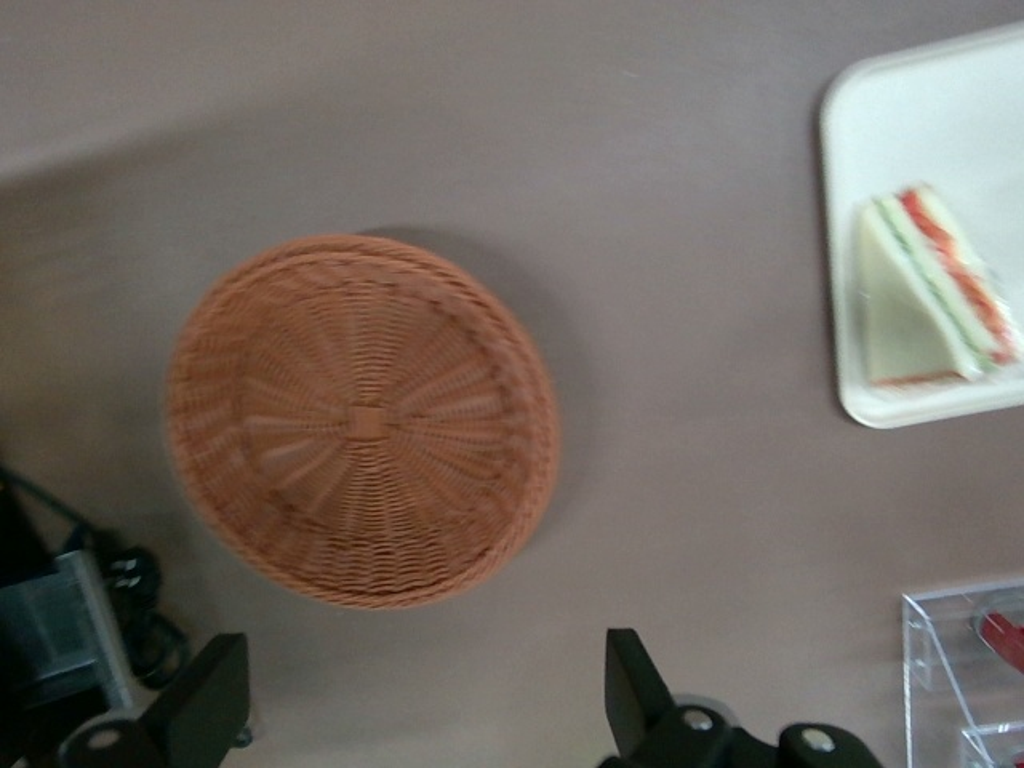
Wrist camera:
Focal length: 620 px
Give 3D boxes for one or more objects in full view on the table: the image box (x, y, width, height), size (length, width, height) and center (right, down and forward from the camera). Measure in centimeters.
1. brown wicker basket: [166, 235, 394, 373]; [28.3, 27.9, 6.1]; [-10.9, 3.3, 48.1] cm

